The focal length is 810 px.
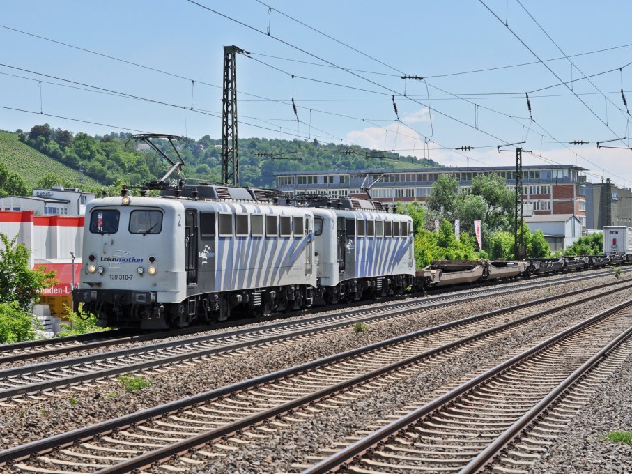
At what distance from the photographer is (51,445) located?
921 centimetres

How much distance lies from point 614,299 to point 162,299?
23.1 metres

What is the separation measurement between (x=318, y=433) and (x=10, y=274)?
22.4 m

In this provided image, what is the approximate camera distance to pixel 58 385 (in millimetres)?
12877

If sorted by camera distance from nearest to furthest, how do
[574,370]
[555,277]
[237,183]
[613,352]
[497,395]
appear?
1. [497,395]
2. [574,370]
3. [613,352]
4. [237,183]
5. [555,277]

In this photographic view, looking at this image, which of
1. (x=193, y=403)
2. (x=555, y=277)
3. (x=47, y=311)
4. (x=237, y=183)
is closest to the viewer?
(x=193, y=403)

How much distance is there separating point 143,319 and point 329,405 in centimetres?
844

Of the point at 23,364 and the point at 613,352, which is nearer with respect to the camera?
the point at 23,364

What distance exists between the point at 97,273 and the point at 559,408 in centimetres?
1147

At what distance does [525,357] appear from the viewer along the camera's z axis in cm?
1746

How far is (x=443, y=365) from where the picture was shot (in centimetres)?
1646

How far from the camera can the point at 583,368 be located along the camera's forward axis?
15846 mm

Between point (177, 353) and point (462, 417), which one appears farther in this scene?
point (177, 353)

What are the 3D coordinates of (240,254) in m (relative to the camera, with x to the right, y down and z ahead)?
(-2.05, 0.48, 21.94)

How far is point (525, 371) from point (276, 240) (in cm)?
974

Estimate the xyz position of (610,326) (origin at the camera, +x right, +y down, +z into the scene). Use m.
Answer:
(8.90, 2.71, 24.53)

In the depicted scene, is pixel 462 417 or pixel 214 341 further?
pixel 214 341

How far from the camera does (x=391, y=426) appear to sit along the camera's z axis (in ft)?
34.3

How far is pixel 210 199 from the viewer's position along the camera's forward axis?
2121cm

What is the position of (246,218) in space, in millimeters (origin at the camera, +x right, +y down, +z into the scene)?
(-1917, -508, 22177)

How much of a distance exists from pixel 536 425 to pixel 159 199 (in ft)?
36.3

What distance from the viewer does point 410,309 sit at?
89.0 feet

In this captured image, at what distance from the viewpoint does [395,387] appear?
1398 centimetres
